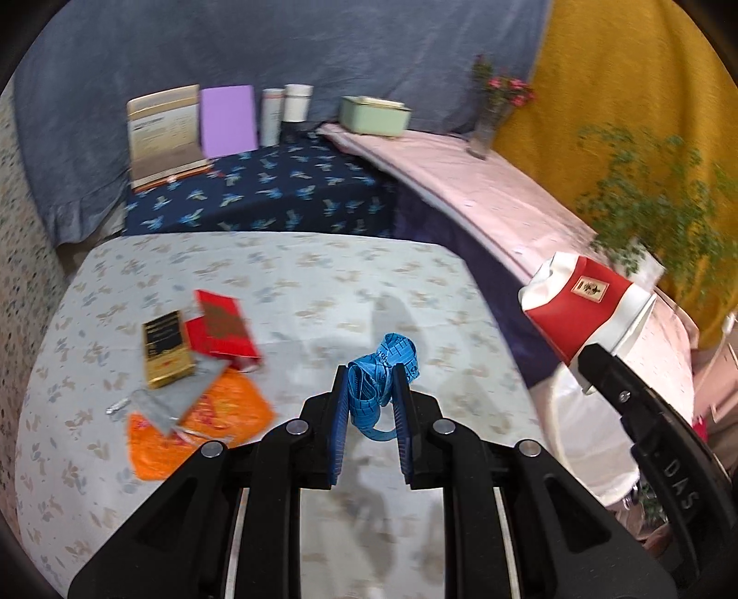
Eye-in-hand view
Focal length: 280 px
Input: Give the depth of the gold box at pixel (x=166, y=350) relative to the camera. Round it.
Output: 23 cm
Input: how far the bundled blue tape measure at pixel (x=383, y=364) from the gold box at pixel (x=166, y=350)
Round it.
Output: 24 cm
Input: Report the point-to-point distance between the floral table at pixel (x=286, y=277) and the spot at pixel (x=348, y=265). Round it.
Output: 9 cm
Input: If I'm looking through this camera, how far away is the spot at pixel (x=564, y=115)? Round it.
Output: 70 cm
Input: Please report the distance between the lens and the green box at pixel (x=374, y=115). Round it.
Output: 72 cm
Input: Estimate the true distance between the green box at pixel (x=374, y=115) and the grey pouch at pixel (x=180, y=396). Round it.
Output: 84 cm
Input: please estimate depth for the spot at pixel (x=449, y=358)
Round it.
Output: 33 cm
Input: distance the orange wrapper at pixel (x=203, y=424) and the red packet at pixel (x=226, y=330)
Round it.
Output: 10 cm
